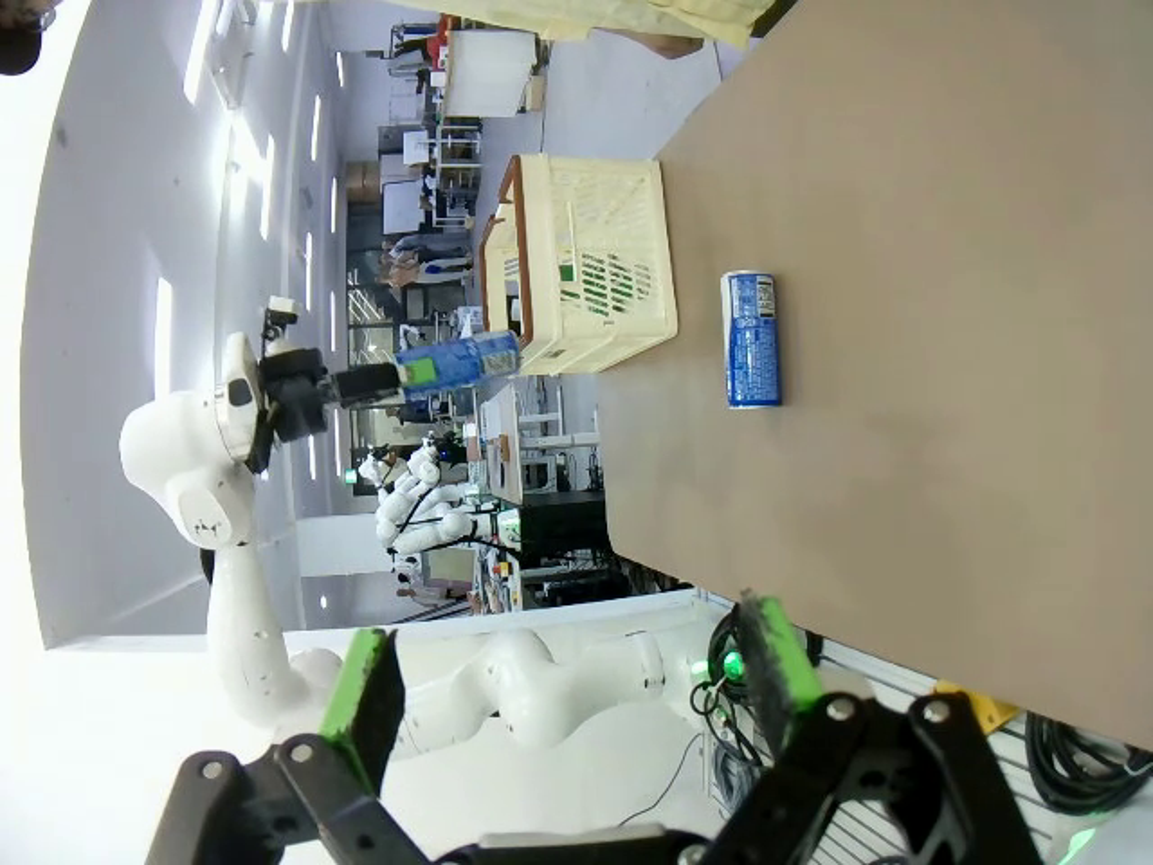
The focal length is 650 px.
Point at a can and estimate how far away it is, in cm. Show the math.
Location: (746, 289)
Endpoints: (746, 270), (755, 407)
Size in the image = sqrt((755 - 746)^2 + (407 - 270)^2) = 137 px
Physical size ≈ 13.1 cm
Depth = focal length * physical size / size in the image = 650 * 13.1 / 137 = 62.2 cm
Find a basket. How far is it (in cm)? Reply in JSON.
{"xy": [573, 247], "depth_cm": 79.3}
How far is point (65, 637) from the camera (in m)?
1.882
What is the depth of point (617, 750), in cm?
129.5
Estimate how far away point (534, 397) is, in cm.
537.0
